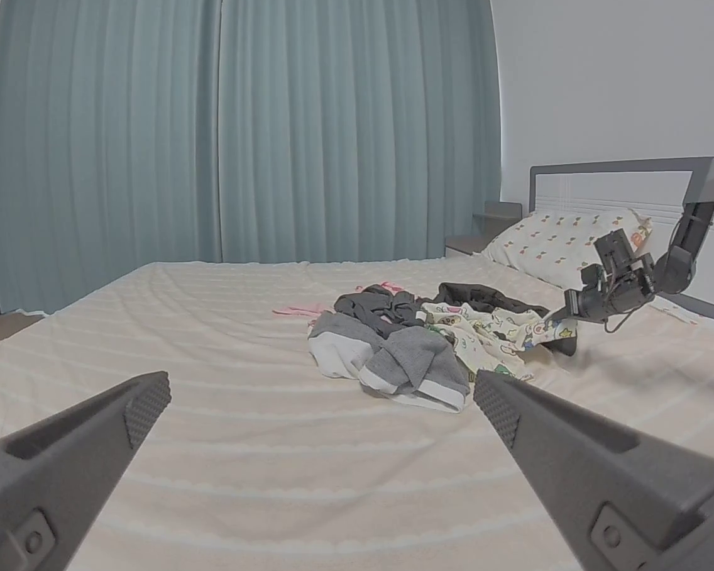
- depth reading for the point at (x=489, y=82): 1.67 m
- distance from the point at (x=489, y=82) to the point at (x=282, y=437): 2.09 m
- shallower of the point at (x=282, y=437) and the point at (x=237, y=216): the point at (x=282, y=437)
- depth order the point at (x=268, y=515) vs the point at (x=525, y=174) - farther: the point at (x=525, y=174)
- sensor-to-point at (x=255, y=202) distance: 1.62 m
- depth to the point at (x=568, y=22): 1.04 m
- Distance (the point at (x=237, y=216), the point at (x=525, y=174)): 1.59 m
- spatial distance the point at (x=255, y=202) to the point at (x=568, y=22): 1.80 m
